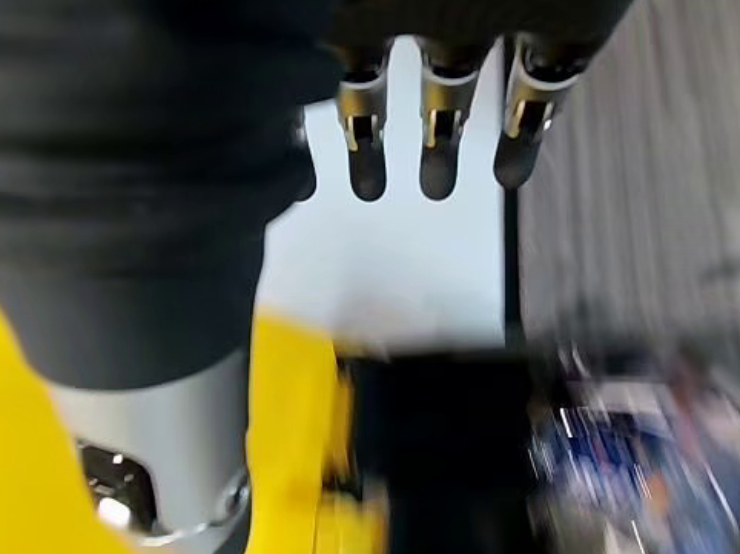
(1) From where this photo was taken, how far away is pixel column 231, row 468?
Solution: 0.072 m
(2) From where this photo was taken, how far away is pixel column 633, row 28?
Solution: 0.750 m
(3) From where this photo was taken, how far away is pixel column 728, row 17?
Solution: 0.662 m
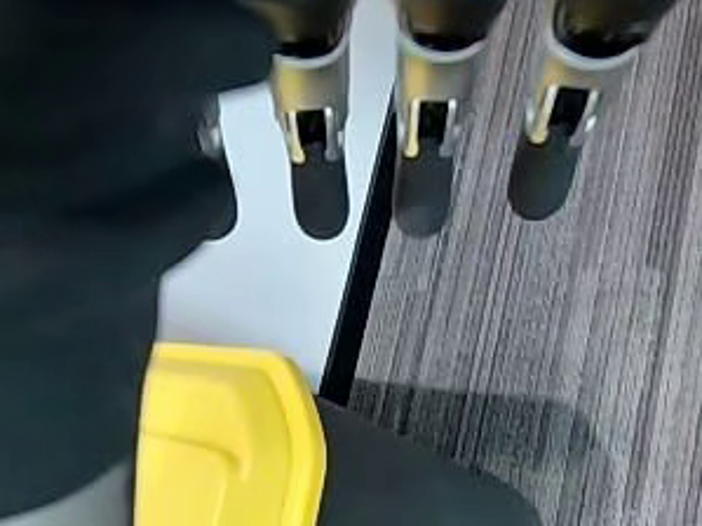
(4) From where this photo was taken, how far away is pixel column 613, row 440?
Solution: 0.662 m
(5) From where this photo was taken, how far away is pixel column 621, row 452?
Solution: 0.653 m
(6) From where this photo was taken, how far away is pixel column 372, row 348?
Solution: 0.846 m
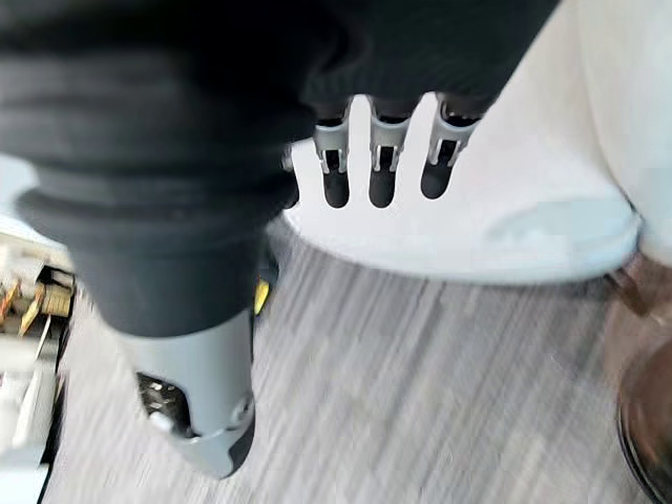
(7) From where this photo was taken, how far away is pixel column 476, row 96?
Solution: 0.076 m
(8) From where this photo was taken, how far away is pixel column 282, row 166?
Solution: 0.062 m
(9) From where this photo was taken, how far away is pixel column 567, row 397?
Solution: 0.580 m
